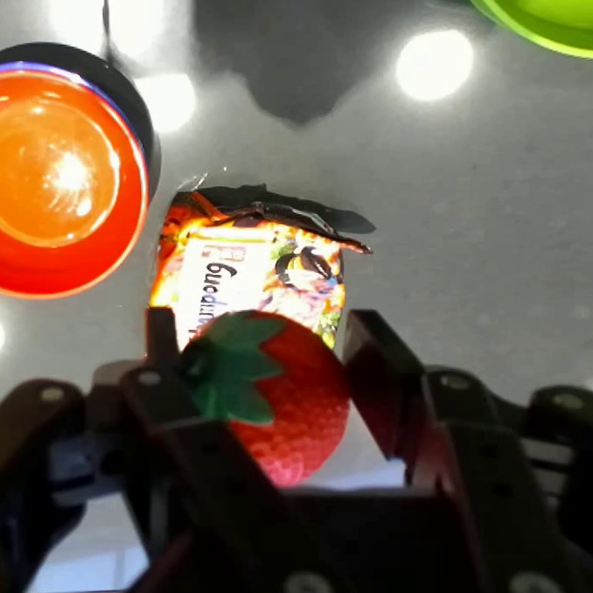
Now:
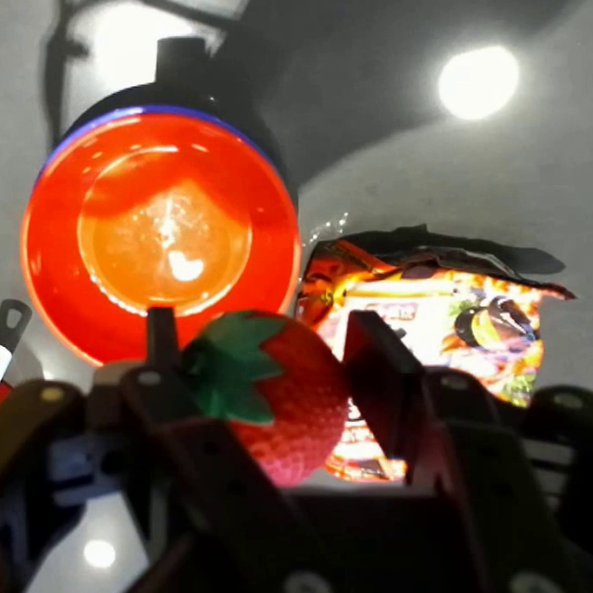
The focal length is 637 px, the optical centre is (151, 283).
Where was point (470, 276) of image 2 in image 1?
[286, 228]
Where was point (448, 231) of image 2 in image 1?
[283, 192]
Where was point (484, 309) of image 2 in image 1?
[297, 255]
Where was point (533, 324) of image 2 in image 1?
[333, 270]
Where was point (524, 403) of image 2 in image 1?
[332, 337]
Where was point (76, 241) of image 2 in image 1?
out of view
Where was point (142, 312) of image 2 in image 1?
[26, 242]
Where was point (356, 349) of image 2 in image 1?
on the gripper
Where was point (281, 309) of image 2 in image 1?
[131, 244]
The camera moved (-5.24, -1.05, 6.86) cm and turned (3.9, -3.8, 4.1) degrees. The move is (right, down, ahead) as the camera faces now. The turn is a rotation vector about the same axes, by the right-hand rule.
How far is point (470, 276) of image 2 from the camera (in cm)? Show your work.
Same point in image 1: (286, 228)
Lens distortion: small
Without the rotation = (286, 228) rotated by (-3.9, 3.8, -4.1) degrees = (327, 260)
Disparity in x = 327 - 470 = -143 px
Pixels from centre = 327 - 151 = 176 px
Depth = (focal length * move right - pixels from centre * move ahead) / disparity = (637 * (-5.24) - 176 * 6.86) / (-143) = (-3337.88 - 1207.36) / (-143) = -4545.24 / (-143) = 31.8 cm
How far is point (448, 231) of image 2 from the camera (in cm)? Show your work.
Same point in image 1: (283, 192)
Lens distortion: small
Without the rotation = (283, 192) rotated by (-3.9, 3.8, -4.1) degrees = (321, 224)
Disparity in x = 321 - 448 = -127 px
Pixels from centre = 321 - 151 = 170 px
Depth = (focal length * move right - pixels from centre * move ahead) / disparity = (637 * (-5.24) - 170 * 6.86) / (-127) = (-3337.88 - 1166.2) / (-127) = -4504.08 / (-127) = 35.5 cm
